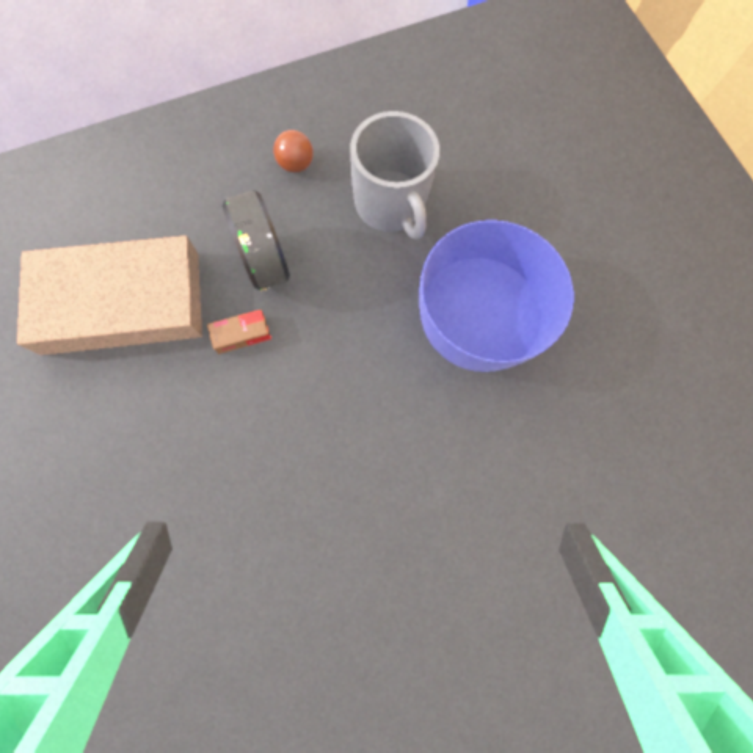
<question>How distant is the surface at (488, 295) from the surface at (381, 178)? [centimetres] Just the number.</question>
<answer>16.9</answer>
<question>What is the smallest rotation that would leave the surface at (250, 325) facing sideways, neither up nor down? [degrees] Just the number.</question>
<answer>90</answer>
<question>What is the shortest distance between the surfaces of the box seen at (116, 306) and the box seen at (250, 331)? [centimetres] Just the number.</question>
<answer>1.0</answer>
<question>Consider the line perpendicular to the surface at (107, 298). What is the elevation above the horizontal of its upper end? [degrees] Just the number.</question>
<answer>90</answer>
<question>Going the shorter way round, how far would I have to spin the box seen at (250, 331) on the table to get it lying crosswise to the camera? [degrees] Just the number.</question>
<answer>18</answer>
